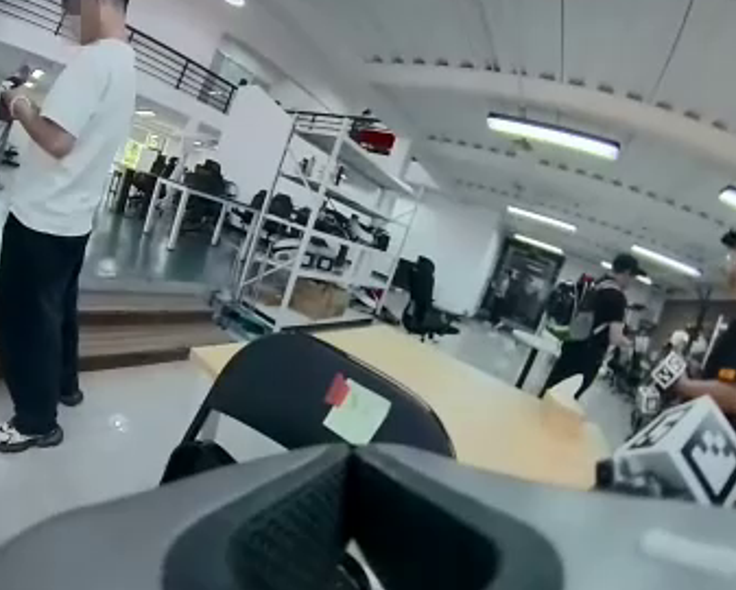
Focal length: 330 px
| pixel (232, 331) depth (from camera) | 236.8 cm |
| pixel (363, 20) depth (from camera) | 225.3 cm |
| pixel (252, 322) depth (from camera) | 265.6 cm |
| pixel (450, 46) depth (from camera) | 229.7 cm |
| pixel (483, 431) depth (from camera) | 79.5 cm |
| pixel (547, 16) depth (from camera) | 155.2 cm |
